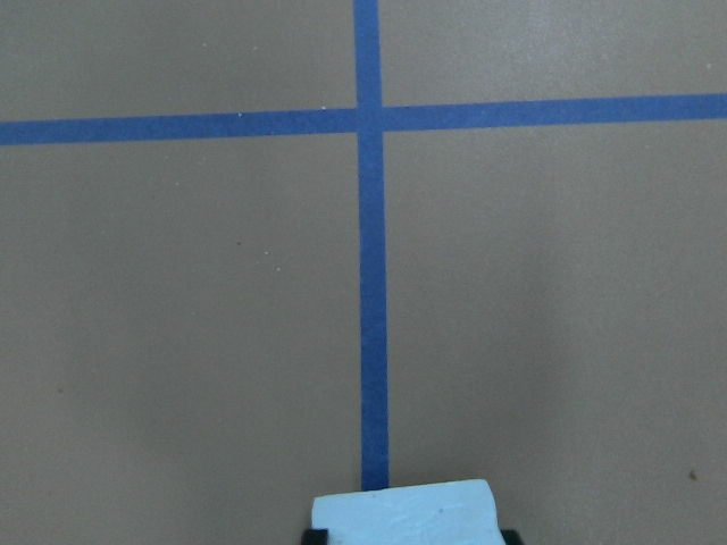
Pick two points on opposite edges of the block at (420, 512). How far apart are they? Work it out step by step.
Real size ≈ 5.9 cm
Endpoints: (314, 512), (494, 512)
Apparent size = 494 - 314 = 180 px
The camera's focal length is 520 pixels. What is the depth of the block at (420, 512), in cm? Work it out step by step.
Depth = focal length * real size / apparent size = 520 * 5.9 / 180 = 17.0 cm
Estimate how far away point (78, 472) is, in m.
0.199
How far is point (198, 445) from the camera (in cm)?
19.8
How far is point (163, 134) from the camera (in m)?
0.210
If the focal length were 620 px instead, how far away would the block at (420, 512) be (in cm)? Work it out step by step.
Depth = focal length * real size / apparent size = 620 * 5.9 / 180 = 20.3 cm
